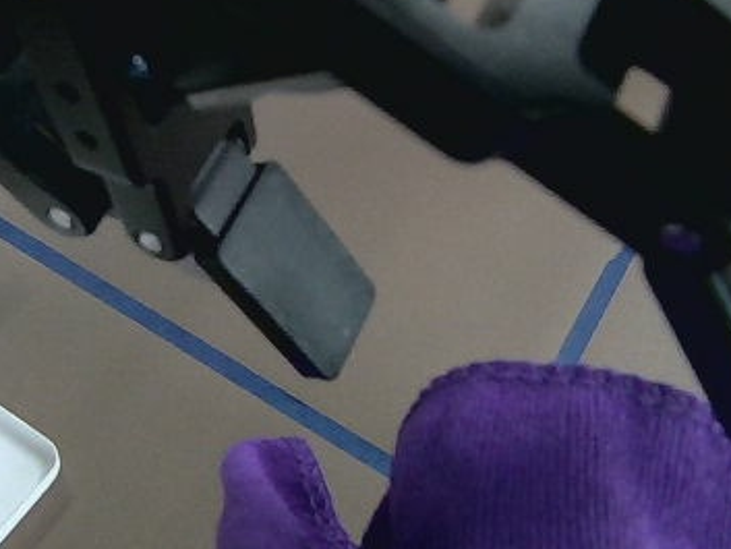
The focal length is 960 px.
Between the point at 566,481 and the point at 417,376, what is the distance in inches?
11.34

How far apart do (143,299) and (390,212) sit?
135 millimetres

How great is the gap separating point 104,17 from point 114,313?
0.350 meters

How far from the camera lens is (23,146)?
0.141 meters

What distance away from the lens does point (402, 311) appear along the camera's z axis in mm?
463

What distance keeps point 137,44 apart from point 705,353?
8.0cm

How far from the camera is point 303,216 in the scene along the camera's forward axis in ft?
0.550

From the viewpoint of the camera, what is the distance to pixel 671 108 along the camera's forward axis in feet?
0.362

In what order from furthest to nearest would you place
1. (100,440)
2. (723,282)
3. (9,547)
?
(100,440), (9,547), (723,282)

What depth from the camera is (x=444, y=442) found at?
0.545ft

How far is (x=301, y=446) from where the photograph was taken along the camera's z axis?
8.15 inches

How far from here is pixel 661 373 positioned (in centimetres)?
46.1

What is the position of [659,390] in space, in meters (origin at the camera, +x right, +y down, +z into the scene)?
(0.049, 0.020, 0.168)

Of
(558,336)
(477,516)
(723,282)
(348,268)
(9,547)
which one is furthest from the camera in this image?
(558,336)

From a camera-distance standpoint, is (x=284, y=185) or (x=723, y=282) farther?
(x=284, y=185)

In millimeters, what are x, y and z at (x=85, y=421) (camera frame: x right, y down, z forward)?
(-123, 65, 411)

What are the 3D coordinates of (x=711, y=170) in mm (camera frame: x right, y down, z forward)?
(37, -11, 108)

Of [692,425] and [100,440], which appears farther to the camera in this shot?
[100,440]

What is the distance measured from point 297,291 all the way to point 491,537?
51 millimetres

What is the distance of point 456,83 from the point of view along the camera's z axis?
10.2cm

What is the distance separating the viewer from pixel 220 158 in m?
0.148

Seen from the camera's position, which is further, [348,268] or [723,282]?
[348,268]
